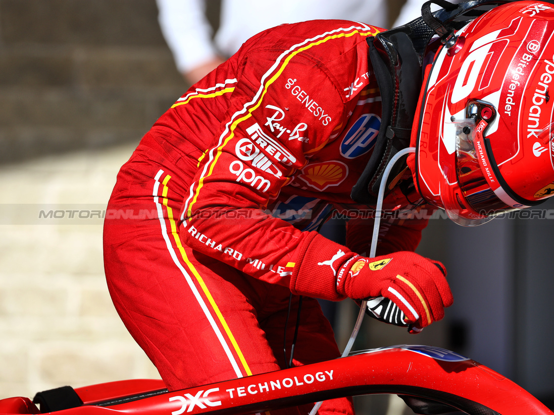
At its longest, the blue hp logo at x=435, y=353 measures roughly 10.2 cm.
